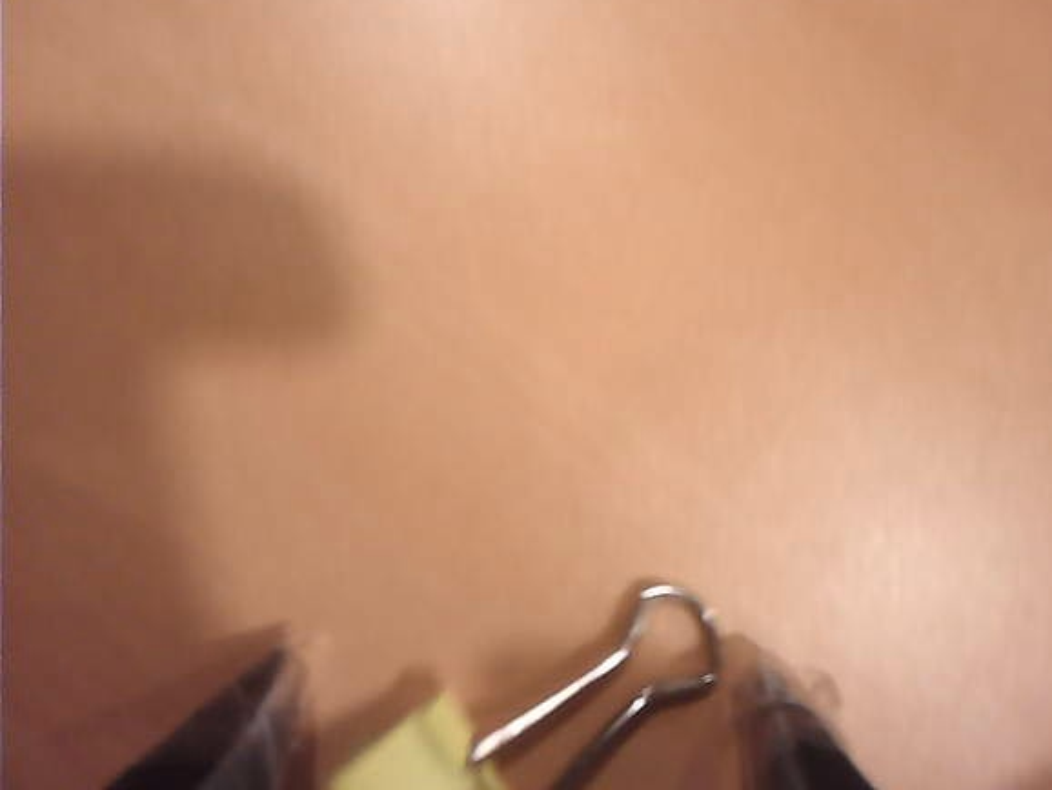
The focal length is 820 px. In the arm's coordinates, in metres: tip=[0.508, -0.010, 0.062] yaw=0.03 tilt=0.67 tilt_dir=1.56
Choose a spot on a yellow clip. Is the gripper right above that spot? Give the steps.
Yellow clip: pixel (421, 758)
Spot straight below the gripper: (521, 668)
Gap right in the picture ~ -0.011 m
Gap up in the picture ~ -0.010 m
Picture right, in the arm's axes = (cos(yaw), sin(yaw)) = (cos(0.03), sin(0.03)) = (1.000, 0.030)
Picture up, in the arm's axes = (-sin(yaw), cos(yaw)) = (-0.030, 1.000)
Move = gap right * picture right + gap up * picture up = -0.011 * (1.000, 0.030) + (-0.010) * (-0.030, 1.000) = (-0.011, -0.010) m
Target = tip + move = (0.508, -0.010) + (-0.011, -0.010) = (0.497, -0.020) m
Length of the move = sqrt((-0.011)**2 + (-0.010)**2) = 0.015 m
Lined up (within 0.02 m)? 0.015 < 0.02, so yes
